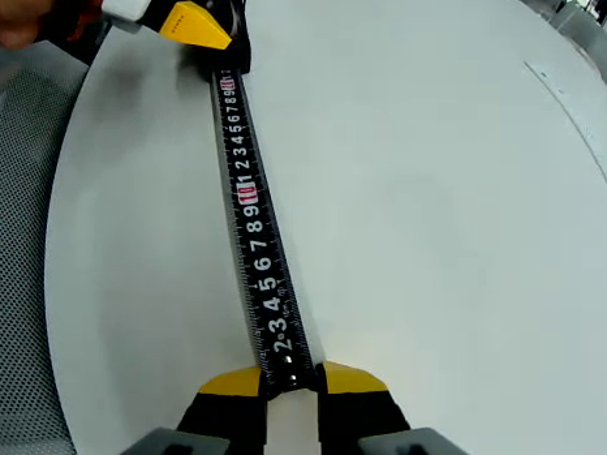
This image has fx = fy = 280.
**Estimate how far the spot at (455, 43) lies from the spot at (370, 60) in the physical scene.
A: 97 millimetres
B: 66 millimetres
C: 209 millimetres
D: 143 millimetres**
D

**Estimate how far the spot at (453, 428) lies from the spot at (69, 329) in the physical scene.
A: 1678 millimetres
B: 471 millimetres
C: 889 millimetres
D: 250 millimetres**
D

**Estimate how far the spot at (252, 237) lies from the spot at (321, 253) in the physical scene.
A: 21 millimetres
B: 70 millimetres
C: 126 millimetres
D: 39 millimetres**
D

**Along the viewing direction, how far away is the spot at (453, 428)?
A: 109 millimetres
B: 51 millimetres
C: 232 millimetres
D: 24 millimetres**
A

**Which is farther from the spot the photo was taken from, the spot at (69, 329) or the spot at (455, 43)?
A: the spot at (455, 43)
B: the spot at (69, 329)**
A

